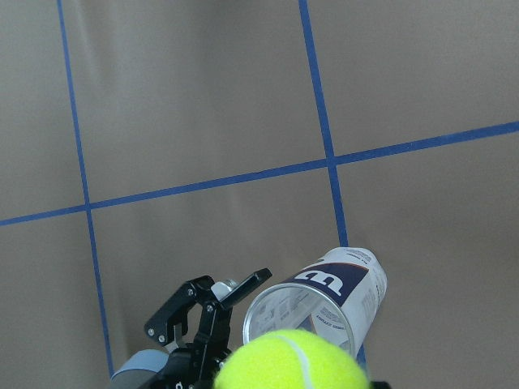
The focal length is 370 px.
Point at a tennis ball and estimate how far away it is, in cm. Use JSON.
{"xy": [284, 358], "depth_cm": 13.8}
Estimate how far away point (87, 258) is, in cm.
60.9
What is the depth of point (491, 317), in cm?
37.9
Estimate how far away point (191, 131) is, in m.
0.517
